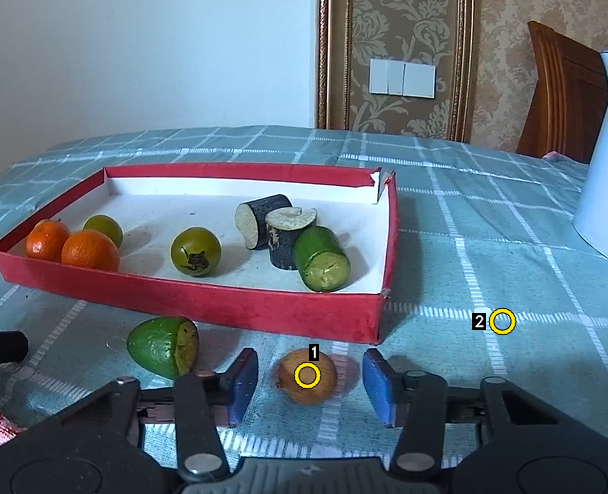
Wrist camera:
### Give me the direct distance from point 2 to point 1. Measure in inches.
5.3 in.

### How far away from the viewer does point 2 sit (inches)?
7.9 in.

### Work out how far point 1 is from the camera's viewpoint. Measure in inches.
5.8 in.

